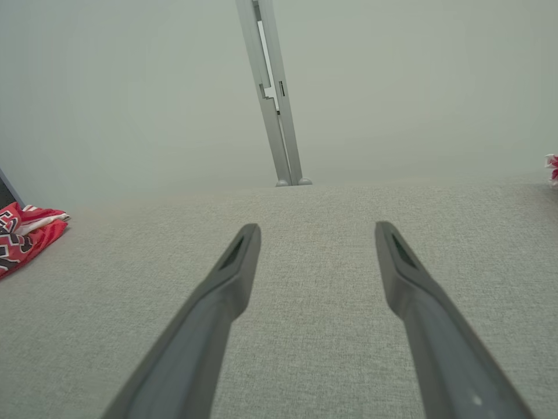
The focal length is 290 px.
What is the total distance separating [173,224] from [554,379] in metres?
0.430

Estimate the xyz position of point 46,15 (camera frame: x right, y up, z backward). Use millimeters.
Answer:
(-590, 492, -744)

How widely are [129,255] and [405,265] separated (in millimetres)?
372

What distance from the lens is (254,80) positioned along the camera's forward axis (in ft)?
2.345

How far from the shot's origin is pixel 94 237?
445mm

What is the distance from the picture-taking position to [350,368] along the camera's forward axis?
19.3 cm

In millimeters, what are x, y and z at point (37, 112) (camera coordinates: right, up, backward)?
(-721, 291, -896)

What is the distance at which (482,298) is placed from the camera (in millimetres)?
212

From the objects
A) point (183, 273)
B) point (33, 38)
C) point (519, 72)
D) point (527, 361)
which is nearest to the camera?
point (527, 361)

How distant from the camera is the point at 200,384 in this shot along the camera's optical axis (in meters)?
0.061

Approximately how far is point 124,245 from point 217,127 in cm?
48.2

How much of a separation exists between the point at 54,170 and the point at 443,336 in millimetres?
1229

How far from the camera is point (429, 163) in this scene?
28.06 inches

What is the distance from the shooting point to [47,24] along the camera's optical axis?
75.4 cm

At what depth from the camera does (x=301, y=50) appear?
65.5 centimetres

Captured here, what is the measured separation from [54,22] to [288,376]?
99.3 cm

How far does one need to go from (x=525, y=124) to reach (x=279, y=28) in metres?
0.617

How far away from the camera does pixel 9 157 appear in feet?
3.321

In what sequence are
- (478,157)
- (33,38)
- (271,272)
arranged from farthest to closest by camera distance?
(33,38), (478,157), (271,272)

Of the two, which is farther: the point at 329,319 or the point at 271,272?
the point at 271,272

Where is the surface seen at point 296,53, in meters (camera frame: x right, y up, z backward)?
(0.041, 0.362, -0.660)

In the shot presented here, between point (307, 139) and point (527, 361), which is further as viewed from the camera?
point (307, 139)

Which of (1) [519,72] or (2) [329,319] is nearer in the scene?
(2) [329,319]
